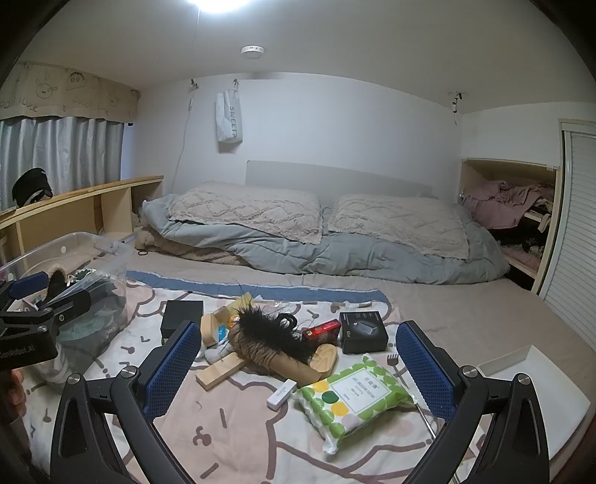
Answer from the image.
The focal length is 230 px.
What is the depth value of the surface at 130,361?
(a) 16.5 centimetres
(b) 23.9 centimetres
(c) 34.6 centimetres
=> (c) 34.6 centimetres
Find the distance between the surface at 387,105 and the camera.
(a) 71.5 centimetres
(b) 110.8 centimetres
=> (b) 110.8 centimetres
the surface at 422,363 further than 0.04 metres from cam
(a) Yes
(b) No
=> (a) Yes
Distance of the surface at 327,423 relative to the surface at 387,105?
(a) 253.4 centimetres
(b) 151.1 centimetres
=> (b) 151.1 centimetres
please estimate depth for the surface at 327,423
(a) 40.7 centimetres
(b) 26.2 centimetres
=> (b) 26.2 centimetres
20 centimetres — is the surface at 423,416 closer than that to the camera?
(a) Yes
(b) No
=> (b) No
